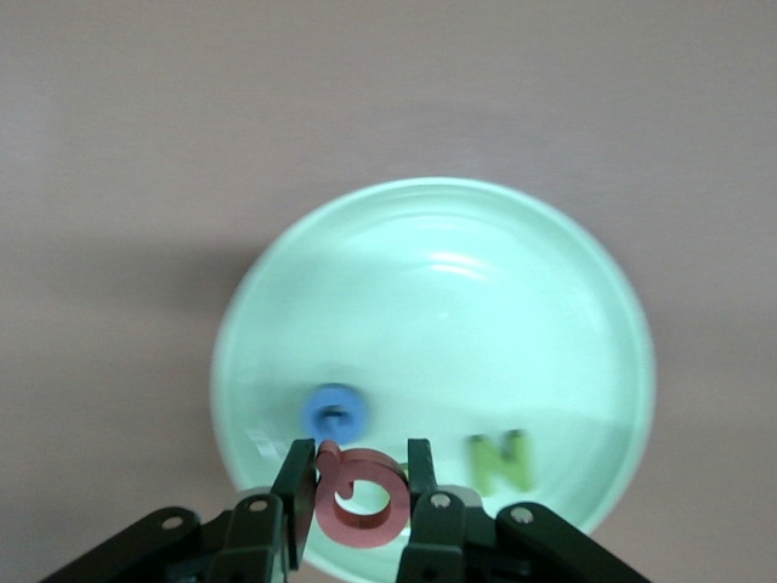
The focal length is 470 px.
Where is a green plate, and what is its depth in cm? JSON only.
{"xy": [452, 298], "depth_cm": 23.0}
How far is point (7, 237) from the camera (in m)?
0.225
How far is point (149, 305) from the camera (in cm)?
23.0
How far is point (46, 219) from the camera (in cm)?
22.4
